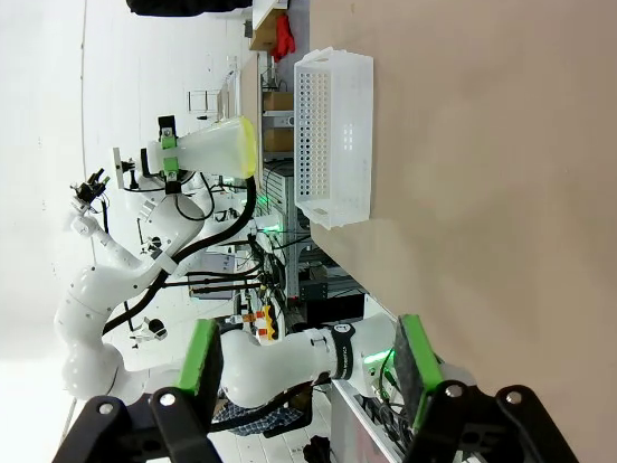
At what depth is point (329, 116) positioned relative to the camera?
0.76 m

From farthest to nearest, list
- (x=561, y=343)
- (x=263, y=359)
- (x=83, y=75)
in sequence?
(x=83, y=75) > (x=263, y=359) > (x=561, y=343)

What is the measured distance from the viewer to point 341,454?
1125 mm

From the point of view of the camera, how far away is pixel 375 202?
25.53 inches

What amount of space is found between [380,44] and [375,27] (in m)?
0.04

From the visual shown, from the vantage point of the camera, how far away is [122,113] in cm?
392.0

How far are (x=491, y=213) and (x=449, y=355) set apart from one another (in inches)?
7.55

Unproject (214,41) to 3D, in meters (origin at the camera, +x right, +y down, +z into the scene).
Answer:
(-1.018, -2.061, 4.005)

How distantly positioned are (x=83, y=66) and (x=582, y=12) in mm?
4594

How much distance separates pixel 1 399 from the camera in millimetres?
3030

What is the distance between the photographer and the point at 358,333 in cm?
84.8

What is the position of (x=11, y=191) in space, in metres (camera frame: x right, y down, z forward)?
(-3.324, -0.431, 3.684)

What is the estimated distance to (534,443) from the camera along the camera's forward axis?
0.08 meters

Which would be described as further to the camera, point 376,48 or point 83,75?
point 83,75

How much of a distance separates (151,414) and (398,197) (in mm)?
512

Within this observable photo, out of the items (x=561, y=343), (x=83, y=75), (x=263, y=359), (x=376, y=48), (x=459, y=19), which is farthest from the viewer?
(x=83, y=75)

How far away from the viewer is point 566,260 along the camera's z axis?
0.30 meters

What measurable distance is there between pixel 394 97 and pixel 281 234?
1.33 metres

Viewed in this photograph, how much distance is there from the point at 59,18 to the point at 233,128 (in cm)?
438.1

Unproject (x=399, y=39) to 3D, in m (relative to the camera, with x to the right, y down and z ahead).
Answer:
(0.129, -0.267, 0.515)

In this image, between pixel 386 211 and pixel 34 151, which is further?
pixel 34 151

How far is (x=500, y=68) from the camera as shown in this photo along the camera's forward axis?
0.35 metres

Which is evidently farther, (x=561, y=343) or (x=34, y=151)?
(x=34, y=151)
